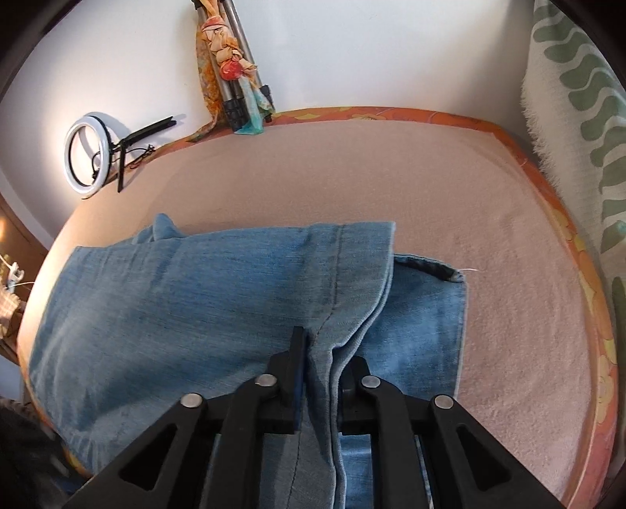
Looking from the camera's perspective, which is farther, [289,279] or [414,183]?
[414,183]

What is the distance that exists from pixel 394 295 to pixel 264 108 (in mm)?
379

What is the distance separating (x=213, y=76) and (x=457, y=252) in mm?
459

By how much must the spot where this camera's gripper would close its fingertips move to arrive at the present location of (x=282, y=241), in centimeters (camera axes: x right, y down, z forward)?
(-2.0, -5.3, 0.7)

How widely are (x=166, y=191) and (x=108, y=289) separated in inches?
7.25

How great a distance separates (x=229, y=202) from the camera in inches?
9.77

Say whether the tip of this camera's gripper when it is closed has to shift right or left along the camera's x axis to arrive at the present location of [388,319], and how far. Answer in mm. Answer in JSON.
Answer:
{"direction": "right", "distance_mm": 33}

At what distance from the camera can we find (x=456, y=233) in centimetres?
18.3

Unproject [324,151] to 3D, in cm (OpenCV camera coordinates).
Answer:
(1.1, -15.0, 27.8)

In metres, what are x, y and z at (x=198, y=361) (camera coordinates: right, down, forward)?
(-0.067, 0.052, 0.121)

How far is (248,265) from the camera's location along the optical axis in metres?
0.136

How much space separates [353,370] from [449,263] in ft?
0.434

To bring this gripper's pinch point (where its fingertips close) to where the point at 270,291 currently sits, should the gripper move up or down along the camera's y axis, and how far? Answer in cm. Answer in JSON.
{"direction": "up", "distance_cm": 2.6}

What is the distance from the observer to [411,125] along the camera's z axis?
300 millimetres

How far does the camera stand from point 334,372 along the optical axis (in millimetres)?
85

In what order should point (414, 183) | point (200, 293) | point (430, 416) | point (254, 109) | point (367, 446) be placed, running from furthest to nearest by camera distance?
point (254, 109) > point (414, 183) > point (200, 293) > point (367, 446) > point (430, 416)

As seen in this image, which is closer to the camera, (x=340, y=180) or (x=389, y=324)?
(x=389, y=324)

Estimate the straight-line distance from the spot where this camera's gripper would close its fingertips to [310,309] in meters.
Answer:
0.023

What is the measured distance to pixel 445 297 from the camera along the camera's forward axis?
4.13 inches

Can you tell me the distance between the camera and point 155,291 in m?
0.150

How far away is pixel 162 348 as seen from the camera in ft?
0.423

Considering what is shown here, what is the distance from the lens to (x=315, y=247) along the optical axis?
5.05 inches

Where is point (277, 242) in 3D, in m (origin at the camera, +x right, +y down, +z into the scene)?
(-0.021, -0.016, 0.136)

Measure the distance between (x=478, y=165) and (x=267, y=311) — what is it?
29.5 centimetres

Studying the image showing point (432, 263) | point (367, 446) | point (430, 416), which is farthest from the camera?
point (432, 263)

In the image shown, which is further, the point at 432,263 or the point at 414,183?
the point at 414,183
